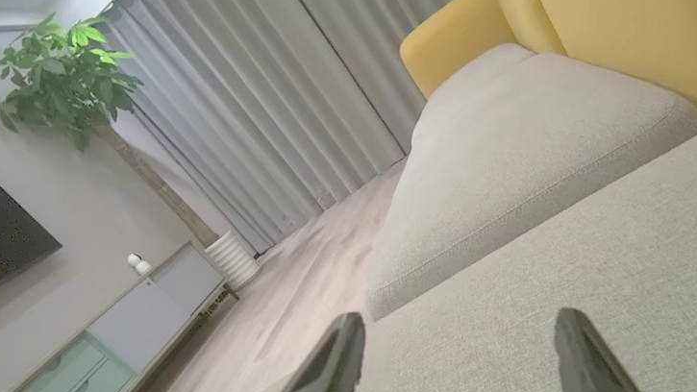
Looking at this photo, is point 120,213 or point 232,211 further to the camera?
point 232,211

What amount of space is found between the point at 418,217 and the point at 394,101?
10.448 feet

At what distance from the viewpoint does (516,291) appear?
34.3 centimetres

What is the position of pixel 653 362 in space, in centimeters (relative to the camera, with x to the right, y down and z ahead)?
(15.0, 8.0, 20.1)

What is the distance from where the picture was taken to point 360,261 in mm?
2246

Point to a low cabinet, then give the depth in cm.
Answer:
(58,375), 221.2 cm

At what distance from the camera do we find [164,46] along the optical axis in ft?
13.250

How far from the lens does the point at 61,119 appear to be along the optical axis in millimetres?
3472

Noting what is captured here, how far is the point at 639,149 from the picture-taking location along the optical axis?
1.886 feet

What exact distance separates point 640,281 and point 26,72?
3908 millimetres

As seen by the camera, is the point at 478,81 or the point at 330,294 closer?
the point at 478,81

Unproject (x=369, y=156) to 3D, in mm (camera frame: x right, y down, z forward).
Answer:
(182, -319, 4049)

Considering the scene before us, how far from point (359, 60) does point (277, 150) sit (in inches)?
38.45

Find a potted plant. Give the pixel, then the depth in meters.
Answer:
(63, 82), 3.439 meters

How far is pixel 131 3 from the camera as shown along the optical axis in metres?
4.003

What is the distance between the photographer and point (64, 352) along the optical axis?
2.300 meters

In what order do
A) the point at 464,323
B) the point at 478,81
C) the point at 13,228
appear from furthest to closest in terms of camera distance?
the point at 13,228, the point at 478,81, the point at 464,323

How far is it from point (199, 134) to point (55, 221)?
134.0 cm

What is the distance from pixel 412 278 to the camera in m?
0.700
